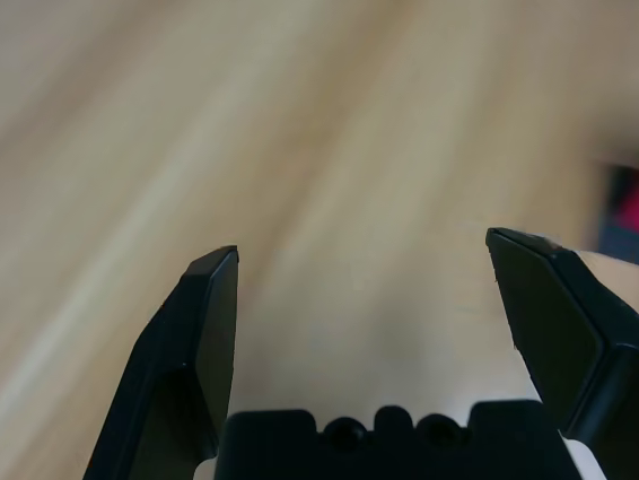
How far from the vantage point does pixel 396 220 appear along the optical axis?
0.243 m

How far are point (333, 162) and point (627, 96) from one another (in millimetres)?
177

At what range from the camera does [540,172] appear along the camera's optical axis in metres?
0.247

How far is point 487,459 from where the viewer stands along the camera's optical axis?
56 mm

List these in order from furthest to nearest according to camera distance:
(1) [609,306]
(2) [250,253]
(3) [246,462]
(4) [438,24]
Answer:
(4) [438,24], (2) [250,253], (1) [609,306], (3) [246,462]

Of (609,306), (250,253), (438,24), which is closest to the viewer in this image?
(609,306)

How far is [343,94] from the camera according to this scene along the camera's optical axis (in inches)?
11.32

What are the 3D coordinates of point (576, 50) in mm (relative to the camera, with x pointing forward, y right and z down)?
(283, 164, -121)

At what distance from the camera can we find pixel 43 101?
1.037 ft

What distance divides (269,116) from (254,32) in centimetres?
8.5

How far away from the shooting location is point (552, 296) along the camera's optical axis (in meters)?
0.091

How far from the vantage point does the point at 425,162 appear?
258mm

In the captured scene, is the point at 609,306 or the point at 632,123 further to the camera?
the point at 632,123

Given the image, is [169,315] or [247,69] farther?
[247,69]

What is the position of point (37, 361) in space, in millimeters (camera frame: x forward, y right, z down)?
(226, -146, 63)

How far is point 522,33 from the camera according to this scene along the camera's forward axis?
0.966 ft

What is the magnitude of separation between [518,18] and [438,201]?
157mm

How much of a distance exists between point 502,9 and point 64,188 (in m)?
0.317

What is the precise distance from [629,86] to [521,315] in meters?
0.239

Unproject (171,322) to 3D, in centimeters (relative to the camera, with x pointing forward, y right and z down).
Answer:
(8.6, -2.9, 1.6)

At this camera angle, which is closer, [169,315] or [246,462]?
[246,462]

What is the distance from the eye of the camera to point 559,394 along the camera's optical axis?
0.291 feet

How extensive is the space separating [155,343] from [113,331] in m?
0.170
